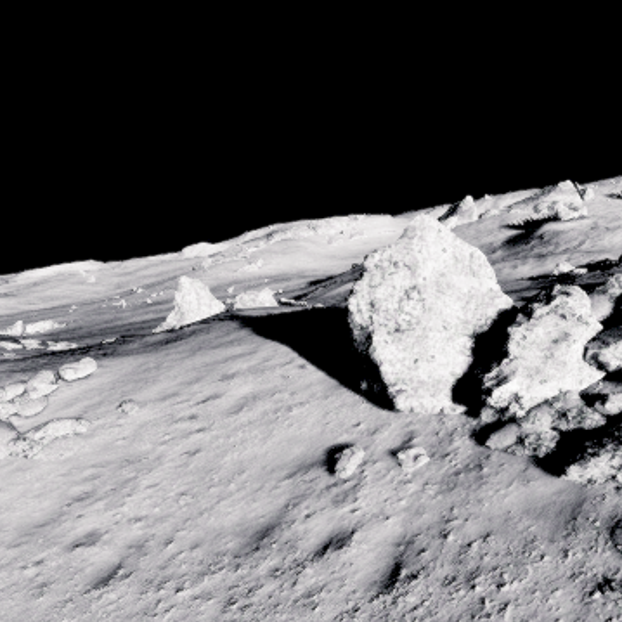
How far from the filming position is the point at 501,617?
541 centimetres

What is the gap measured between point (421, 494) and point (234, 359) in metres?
7.61

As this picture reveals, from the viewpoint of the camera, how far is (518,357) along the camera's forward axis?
29.4 feet

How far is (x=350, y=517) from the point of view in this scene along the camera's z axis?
7.67 metres

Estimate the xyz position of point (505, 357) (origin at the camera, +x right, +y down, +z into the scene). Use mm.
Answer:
(3296, 815, 9112)

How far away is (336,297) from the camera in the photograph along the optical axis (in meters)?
72.6

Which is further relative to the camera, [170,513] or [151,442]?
[151,442]

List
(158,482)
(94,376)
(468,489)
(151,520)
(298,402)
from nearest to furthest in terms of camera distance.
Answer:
(468,489), (151,520), (158,482), (298,402), (94,376)

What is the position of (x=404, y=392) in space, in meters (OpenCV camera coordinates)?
(1.68, 1.47, 9.67)

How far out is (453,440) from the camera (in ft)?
28.1

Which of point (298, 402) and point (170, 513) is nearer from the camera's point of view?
point (170, 513)

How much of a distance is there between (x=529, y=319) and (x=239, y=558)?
19.8 feet

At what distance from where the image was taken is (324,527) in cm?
763

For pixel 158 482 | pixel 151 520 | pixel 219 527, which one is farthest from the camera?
pixel 158 482

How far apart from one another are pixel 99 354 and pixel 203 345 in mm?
3783

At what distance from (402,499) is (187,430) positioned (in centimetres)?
527

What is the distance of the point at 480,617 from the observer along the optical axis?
5500 mm

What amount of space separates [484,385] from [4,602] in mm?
7642

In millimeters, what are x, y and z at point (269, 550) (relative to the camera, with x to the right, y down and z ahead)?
(-543, 3273, 7546)

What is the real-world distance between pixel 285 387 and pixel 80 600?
557 cm

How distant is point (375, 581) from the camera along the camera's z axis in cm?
648

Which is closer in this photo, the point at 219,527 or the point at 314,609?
the point at 314,609

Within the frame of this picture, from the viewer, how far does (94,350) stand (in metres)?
18.3
